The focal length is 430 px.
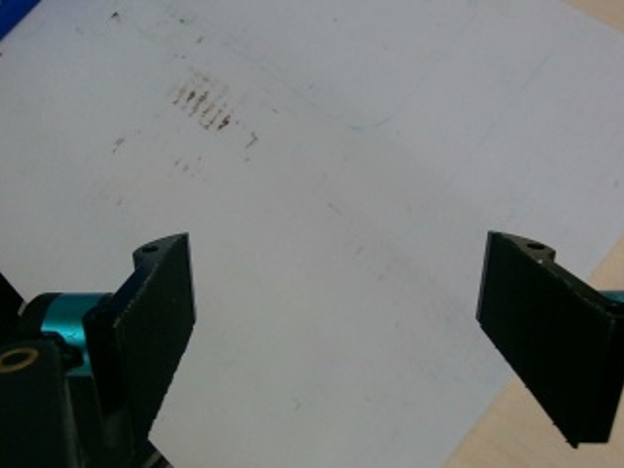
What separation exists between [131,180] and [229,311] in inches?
6.05

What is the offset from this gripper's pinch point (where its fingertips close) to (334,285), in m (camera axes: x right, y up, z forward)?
(0.014, -0.035, 0.229)

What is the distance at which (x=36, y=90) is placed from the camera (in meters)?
0.42

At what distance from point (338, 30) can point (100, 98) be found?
0.24 meters

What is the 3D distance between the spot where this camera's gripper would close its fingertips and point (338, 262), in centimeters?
23.4

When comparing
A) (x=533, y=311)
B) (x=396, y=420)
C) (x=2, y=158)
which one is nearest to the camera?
(x=533, y=311)

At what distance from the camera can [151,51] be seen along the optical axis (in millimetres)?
412

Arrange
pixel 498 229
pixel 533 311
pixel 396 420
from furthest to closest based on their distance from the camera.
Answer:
pixel 498 229 > pixel 396 420 > pixel 533 311

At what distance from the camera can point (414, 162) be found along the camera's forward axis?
1.171 ft

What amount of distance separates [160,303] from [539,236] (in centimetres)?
32.2

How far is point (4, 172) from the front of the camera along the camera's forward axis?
0.40m

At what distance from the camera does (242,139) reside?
0.38m

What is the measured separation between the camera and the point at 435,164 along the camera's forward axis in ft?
1.16

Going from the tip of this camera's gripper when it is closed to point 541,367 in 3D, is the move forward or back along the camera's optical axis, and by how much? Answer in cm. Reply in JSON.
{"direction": "back", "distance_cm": 2.8}

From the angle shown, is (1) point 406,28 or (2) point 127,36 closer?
(1) point 406,28

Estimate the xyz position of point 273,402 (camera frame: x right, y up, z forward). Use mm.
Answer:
(-30, -131, 327)

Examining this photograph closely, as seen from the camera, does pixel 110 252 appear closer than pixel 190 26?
Yes

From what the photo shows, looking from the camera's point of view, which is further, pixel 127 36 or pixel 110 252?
pixel 127 36

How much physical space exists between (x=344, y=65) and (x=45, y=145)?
29.8cm

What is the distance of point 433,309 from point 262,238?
0.485ft

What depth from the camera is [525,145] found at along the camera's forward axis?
0.35 m

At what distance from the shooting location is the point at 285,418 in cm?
32.4

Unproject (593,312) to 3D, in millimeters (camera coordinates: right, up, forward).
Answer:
(46, -13, 72)

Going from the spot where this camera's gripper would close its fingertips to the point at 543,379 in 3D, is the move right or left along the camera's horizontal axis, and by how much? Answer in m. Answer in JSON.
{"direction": "right", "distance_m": 0.042}

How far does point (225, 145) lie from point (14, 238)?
8.59 inches

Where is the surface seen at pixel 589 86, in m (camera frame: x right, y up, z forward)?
(0.228, 0.121, 0.357)

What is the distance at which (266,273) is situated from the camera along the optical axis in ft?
1.15
